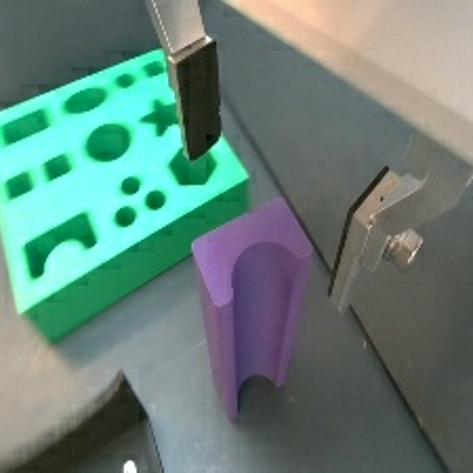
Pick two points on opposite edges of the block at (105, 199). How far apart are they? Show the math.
True size ≈ 23.5 cm
Endpoints: (39, 97), (154, 275)
Apparent size = sqrt((154 - 39)^2 + (275 - 97)^2) = 212 px
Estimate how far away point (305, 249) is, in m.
0.18
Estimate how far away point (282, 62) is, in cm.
41.0
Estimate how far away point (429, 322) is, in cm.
27.9
